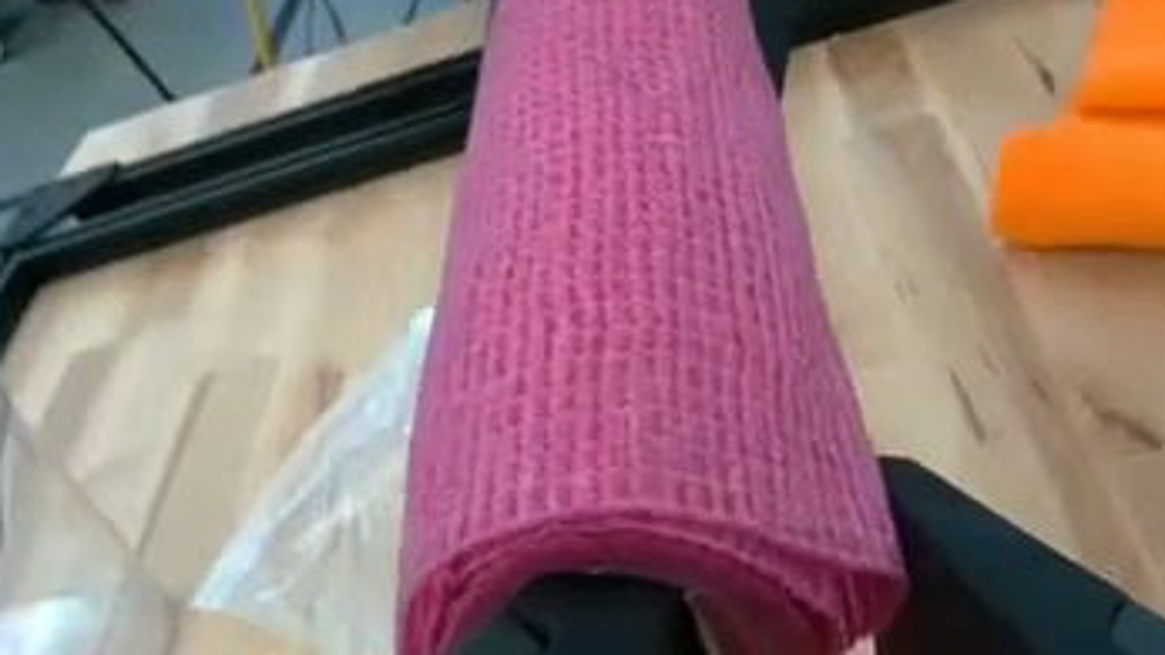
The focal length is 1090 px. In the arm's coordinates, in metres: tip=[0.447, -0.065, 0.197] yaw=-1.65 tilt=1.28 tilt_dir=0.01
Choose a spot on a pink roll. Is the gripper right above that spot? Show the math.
Pink roll: at (636, 448)
Going straight down, the gripper lands at: (788, 519)
Offset right in the image ≈ -0.007 m
Offset up in the image ≈ -0.013 m, after correcting for the viewing angle (in raw pixels, the point is above the landing spot)
Image right, in the arm's axes = (cos(yaw), sin(yaw)) = (cos(-1.65), sin(-1.65)) = (-0.079, -0.997)
Image up, in the arm's axes = (-sin(yaw), cos(yaw)) = (0.997, -0.079)
Move = offset right · image right + offset up · image up = -0.007 · (-0.079, -0.997) + (-0.013) · (0.997, -0.079) = (-0.012, 0.008) m
Goal = tip + move = (0.447, -0.065) + (-0.012, 0.008) = (0.435, -0.057) m
Length of the move = √((-0.012)² + 0.008²) = 0.014 m
Lined up (within 0.02 m)? 0.014 < 0.02, so yes
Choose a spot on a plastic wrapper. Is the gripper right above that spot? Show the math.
Plastic wrapper: at (300, 576)
Going straight down, the gripper lands at: (788, 519)
Offset right in the image ≈ -0.212 m
Offset up in the image ≈ 0.183 m, after correcting for the viewing angle (in raw pixels, the point is below the landing spot)
Image right, in the arm's axes = (cos(yaw), sin(yaw)) = (cos(-1.65), sin(-1.65)) = (-0.079, -0.997)
Image up, in the arm's axes = (-sin(yaw), cos(yaw)) = (0.997, -0.079)
Move = offset right · image right + offset up · image up = -0.212 · (-0.079, -0.997) + 0.183 · (0.997, -0.079) = (0.199, 0.197) m
Goal = tip + move = (0.447, -0.065) + (0.199, 0.197) = (0.646, 0.132) m
Length of the move = √(0.199² + 0.197²) = 0.280 m
Lined up (within 0.02 m)? 0.280 ≥ 0.02, so no
